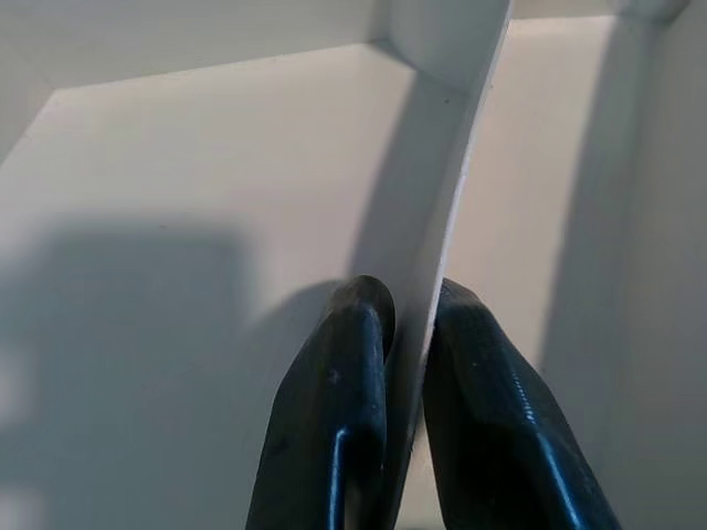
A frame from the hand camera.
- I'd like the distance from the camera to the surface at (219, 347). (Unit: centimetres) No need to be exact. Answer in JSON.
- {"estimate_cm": 12}
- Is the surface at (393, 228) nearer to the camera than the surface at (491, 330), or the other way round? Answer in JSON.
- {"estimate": "surface at (491, 330)"}
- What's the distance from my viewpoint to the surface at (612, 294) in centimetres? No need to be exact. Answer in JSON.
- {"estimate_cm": 11}
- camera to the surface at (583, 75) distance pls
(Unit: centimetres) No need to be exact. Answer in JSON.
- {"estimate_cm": 14}
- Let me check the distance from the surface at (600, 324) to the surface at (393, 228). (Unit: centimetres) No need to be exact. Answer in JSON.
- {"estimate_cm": 6}
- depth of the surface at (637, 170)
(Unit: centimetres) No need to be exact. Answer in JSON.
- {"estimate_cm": 12}
